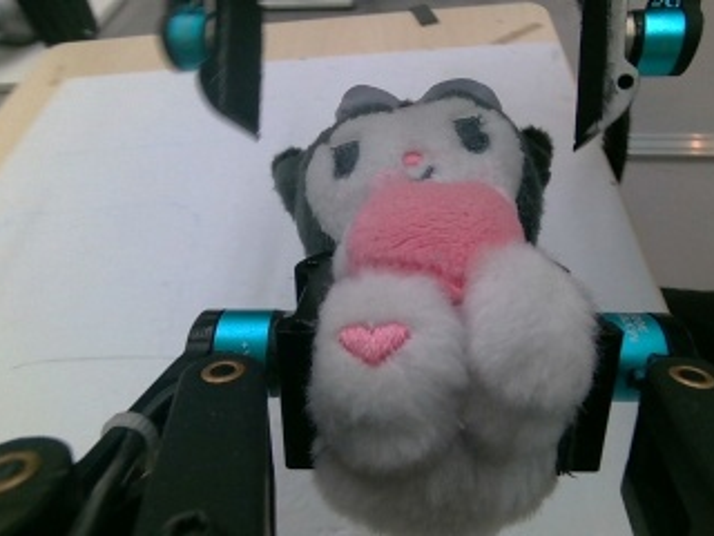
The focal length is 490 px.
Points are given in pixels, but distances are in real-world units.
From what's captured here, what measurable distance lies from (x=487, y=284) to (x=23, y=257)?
1.321 feet

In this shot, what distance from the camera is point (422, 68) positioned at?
17.98 inches

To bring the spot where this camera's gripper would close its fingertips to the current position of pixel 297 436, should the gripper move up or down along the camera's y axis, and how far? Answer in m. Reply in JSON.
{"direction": "down", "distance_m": 0.021}

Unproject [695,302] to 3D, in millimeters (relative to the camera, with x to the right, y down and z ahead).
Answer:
(292, 30, 402)

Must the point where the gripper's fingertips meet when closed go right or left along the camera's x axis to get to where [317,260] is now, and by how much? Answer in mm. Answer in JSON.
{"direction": "left", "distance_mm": 23}

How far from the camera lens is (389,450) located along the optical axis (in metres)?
0.061

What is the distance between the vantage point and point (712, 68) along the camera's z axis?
1.442 m

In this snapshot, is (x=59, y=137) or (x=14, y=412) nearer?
(x=14, y=412)

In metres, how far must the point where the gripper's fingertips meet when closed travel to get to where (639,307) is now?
0.226

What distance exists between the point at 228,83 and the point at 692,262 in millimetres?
1185

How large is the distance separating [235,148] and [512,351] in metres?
0.393

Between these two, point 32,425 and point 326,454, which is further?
point 32,425

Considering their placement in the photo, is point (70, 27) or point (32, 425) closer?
point (32, 425)

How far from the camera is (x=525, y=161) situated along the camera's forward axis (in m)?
0.091

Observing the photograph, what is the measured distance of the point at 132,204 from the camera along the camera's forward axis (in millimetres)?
388

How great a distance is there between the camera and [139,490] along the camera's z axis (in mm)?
62

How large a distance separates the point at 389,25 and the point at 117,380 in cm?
44.5

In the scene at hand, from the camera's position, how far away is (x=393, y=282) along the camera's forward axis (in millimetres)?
67

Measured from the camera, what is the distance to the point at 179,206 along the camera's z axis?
38.0 centimetres

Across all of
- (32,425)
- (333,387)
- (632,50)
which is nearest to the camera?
(333,387)

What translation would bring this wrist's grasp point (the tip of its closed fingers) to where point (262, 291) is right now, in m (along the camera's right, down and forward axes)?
(-0.077, 0.008, 0.208)

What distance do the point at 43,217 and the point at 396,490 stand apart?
41.8 centimetres

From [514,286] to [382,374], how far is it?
0.068 feet

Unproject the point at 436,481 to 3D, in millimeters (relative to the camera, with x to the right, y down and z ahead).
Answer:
(11, 28, 64)

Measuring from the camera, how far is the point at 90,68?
0.568 meters

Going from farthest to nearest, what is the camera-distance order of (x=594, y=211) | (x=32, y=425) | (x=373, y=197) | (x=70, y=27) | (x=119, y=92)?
(x=70, y=27), (x=119, y=92), (x=594, y=211), (x=32, y=425), (x=373, y=197)

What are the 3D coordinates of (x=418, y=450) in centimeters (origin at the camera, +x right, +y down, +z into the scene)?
(0.8, 2.3, 6.0)
